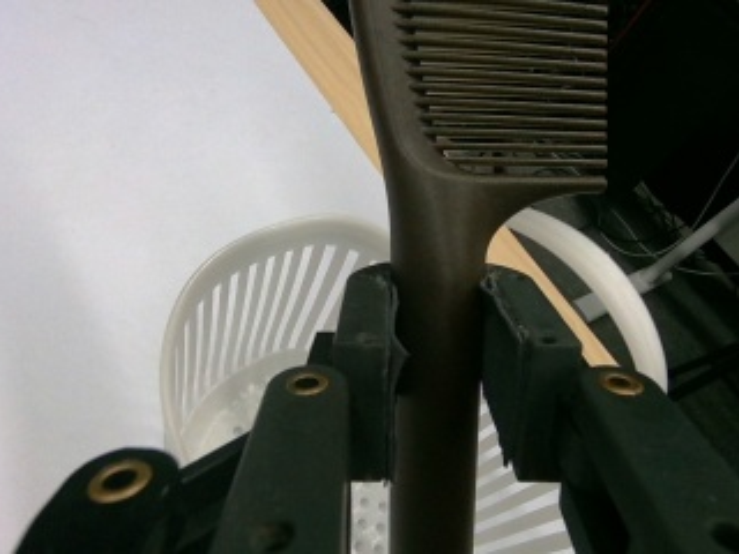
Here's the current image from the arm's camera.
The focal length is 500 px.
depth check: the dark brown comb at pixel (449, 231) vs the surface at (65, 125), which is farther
the surface at (65, 125)
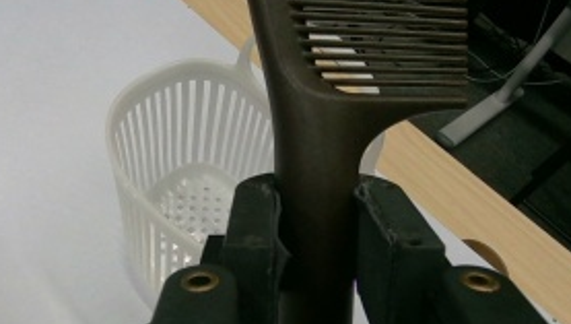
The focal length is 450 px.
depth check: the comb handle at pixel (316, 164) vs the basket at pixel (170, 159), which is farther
the basket
